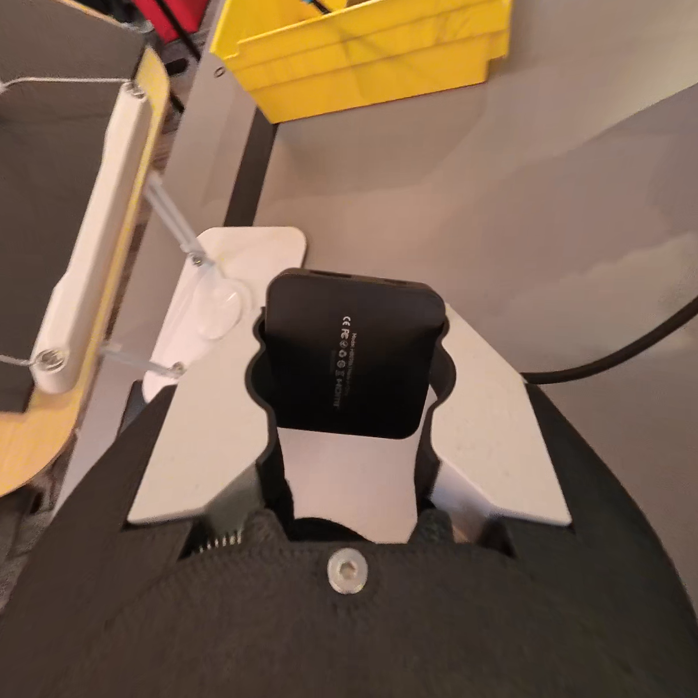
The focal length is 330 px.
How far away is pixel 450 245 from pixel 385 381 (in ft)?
0.766

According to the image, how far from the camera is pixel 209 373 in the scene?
94 mm

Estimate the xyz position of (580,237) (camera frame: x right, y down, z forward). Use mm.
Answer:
(192, -94, 271)

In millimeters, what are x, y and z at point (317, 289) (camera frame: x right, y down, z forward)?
(-10, -20, 110)

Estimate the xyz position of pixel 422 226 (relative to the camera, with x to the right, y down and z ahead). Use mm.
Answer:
(72, -122, 324)

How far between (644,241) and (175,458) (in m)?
0.342

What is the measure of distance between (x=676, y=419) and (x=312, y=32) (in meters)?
0.444

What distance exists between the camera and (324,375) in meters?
0.120

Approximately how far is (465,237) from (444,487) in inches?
11.25

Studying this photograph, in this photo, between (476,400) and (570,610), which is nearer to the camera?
(570,610)

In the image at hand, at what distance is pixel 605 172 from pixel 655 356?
16.1 centimetres

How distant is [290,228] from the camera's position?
37.4 centimetres

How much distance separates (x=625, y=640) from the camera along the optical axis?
47 mm

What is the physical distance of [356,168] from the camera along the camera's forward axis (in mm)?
369

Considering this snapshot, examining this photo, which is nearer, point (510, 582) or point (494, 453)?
point (510, 582)

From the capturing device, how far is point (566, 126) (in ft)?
0.980

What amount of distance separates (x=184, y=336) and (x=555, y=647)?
40.7 centimetres

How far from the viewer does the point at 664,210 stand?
10.04 inches

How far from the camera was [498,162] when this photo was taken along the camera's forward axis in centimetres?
31.2

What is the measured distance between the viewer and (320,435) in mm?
305

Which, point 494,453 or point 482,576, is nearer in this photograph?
point 482,576
